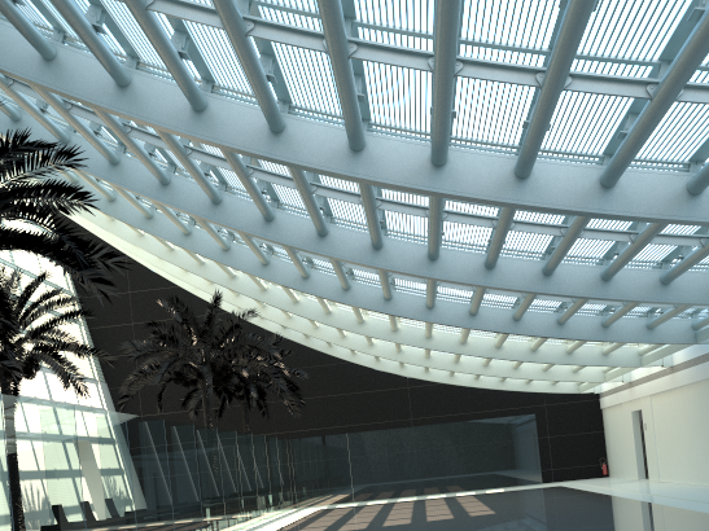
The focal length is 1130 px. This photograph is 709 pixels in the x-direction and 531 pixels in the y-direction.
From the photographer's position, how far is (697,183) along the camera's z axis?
12.7 meters

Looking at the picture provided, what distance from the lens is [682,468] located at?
30.7m

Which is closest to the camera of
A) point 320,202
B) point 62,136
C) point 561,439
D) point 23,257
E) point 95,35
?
point 95,35

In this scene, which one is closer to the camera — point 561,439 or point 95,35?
point 95,35

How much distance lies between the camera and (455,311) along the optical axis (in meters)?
25.2

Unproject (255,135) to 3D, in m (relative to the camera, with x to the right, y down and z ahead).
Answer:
(-1.15, -1.48, 13.50)

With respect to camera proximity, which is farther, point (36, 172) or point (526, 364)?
point (526, 364)

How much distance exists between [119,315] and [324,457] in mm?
10110

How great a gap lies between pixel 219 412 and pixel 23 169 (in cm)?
2940

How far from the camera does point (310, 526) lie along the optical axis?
1114 inches

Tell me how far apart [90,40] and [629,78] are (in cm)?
556

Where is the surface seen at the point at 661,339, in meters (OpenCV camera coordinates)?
(6.67, 1.64, 24.85)

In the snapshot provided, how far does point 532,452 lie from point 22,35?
31.8 meters

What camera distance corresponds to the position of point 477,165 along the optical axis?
43.6 feet

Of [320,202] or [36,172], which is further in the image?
[320,202]

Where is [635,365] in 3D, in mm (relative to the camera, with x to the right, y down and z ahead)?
(7600, 2730, 30786)

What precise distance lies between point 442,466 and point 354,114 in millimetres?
31237

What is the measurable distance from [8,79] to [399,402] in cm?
2849

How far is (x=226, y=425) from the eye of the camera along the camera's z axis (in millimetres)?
43836

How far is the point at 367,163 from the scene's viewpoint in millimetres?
13365

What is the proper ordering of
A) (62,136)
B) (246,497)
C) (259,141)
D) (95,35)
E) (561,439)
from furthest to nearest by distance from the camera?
(561,439) > (246,497) > (62,136) > (259,141) > (95,35)

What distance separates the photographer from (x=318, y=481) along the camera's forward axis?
42.0m

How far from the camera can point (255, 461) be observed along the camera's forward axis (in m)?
32.9
